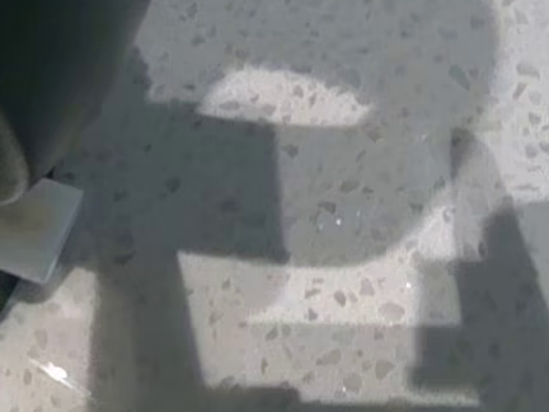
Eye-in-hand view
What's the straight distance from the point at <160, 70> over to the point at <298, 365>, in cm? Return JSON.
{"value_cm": 7.8}
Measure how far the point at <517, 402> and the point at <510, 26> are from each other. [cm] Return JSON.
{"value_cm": 8.6}
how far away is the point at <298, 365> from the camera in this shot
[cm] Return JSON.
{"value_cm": 17.2}
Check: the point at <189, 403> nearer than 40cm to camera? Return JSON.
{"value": true}
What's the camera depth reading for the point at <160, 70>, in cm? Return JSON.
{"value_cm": 19.9}
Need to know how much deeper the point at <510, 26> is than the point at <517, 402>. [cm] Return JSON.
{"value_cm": 2.9}
